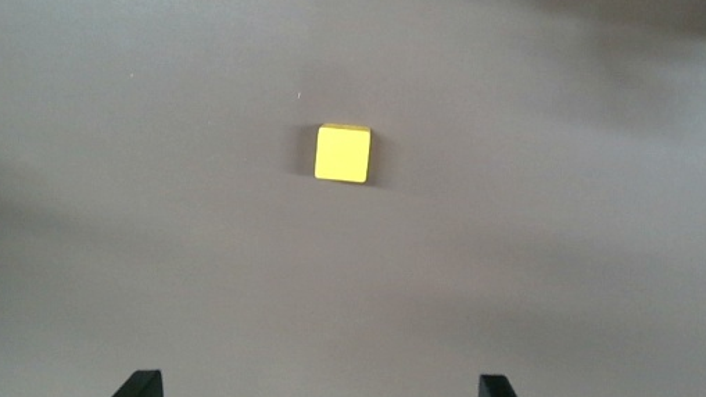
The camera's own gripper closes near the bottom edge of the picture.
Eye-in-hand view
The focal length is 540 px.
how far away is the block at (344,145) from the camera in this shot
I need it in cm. 50.8 centimeters
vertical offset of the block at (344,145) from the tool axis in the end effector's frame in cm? 6.4 centimeters up
